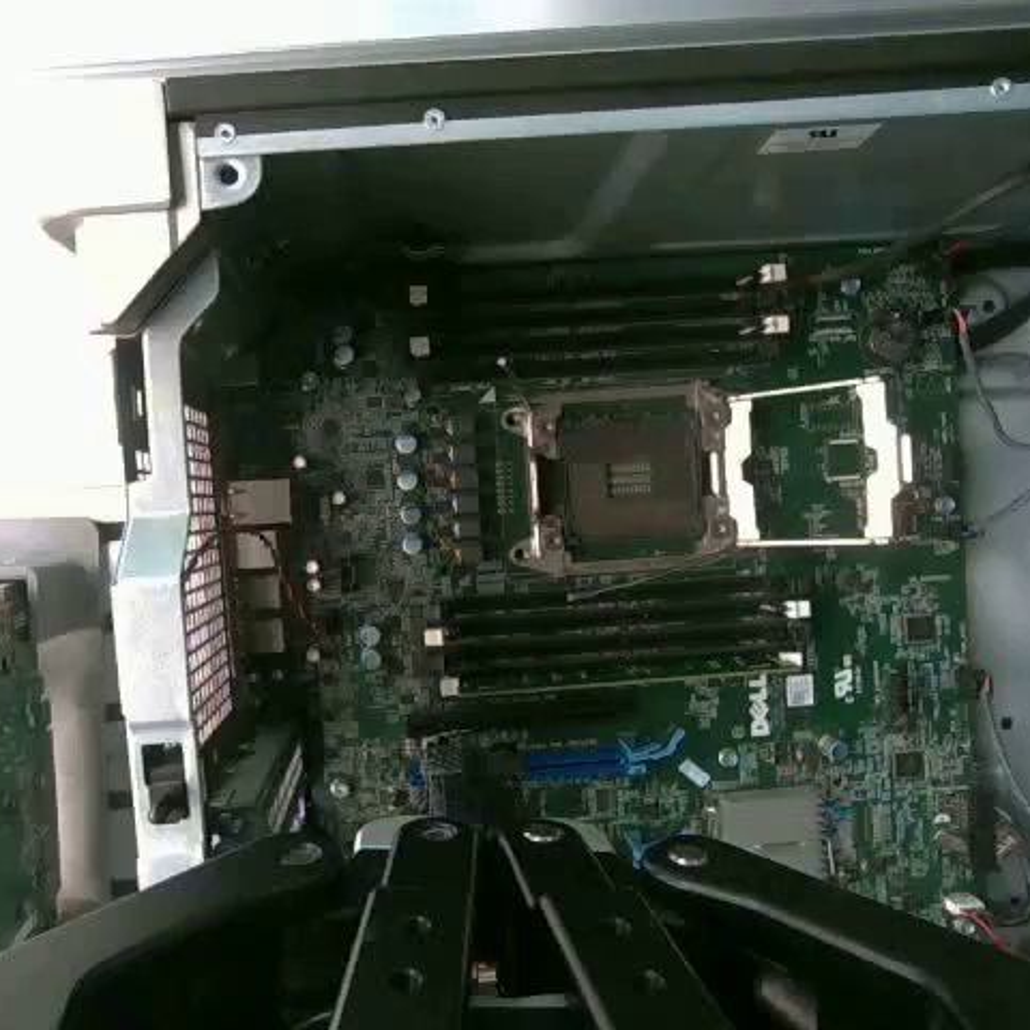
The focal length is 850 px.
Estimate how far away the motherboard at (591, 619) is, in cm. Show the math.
True span ~ 23.5 cm
Edge pixels: (583, 263), (597, 825)
Apparent span = sqrt((597 - 583)**2 + (825 - 263)**2) = 562 px
Depth = focal length * true span / apparent span = 850 * 23.5 / 562 = 35.5 cm
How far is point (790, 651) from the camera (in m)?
0.347
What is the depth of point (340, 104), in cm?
19.9
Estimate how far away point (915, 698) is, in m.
0.358
